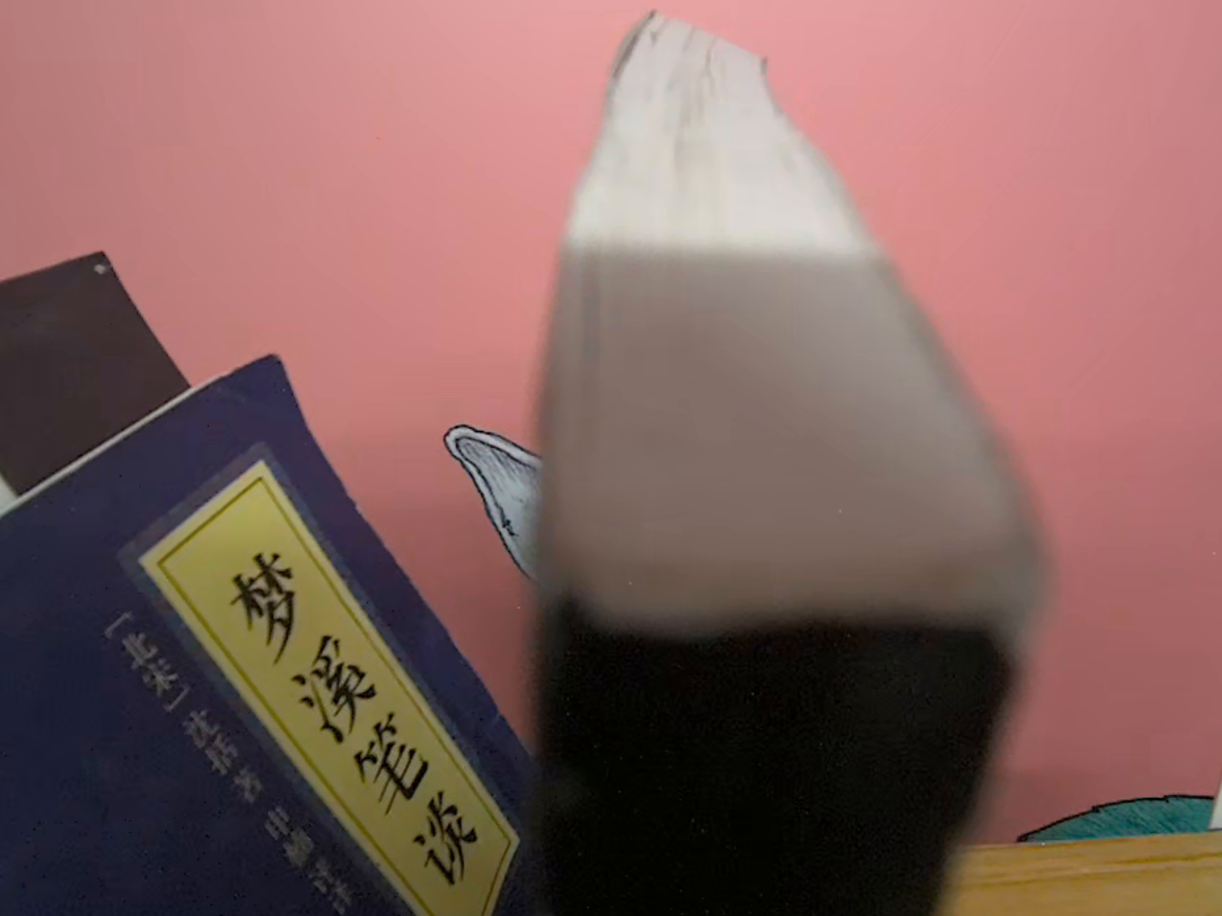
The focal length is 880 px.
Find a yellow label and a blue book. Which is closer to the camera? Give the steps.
Yellow label: at (246, 574), depth: about 14.5 cm
Blue book: at (45, 908), depth: about 10.5 cm
Comparison: 10.5 < 14.5
Answer: blue book
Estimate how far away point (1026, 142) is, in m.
0.36
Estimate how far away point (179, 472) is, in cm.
14.2
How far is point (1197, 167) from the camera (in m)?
0.36
